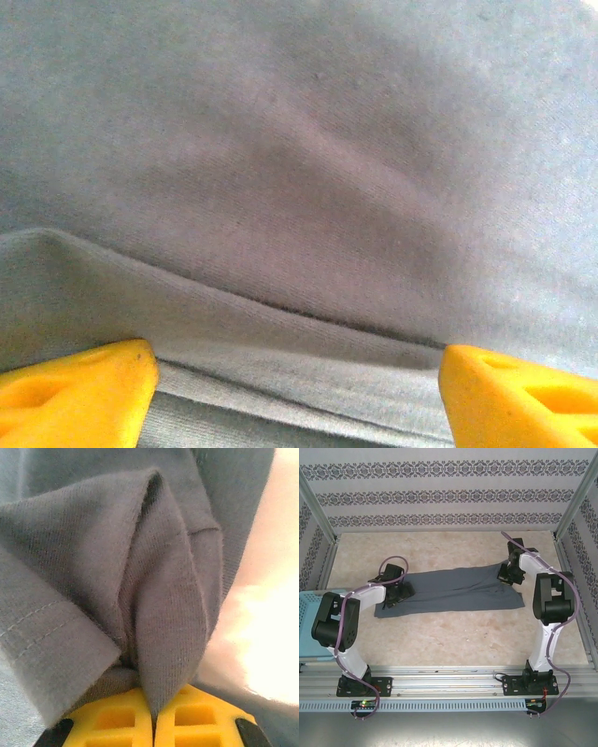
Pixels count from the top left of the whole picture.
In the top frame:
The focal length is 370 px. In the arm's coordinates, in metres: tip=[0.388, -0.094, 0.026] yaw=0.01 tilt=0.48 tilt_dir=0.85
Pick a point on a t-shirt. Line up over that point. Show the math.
T-shirt: pixel (308, 168)
Spot straight below the gripper: (287, 350)
Error right in the image ~ 0.006 m
Error up in the image ~ 0.049 m
Image right, in the arm's axes = (cos(yaw), sin(yaw)) = (cos(0.01), sin(0.01)) = (1.000, 0.010)
Image up, in the arm's axes = (-sin(yaw), cos(yaw)) = (-0.010, 1.000)
Move = error right * image right + error up * image up = 0.006 * (1.000, 0.010) + 0.049 * (-0.010, 1.000) = (0.006, 0.049) m
Goal = tip + move = (0.388, -0.094) + (0.006, 0.049) = (0.394, -0.045) m
Length of the move = sqrt(0.006**2 + 0.049**2) = 0.049 m
Lined up to begin with (within 0.02 m)? 0.049 >= 0.02, so no
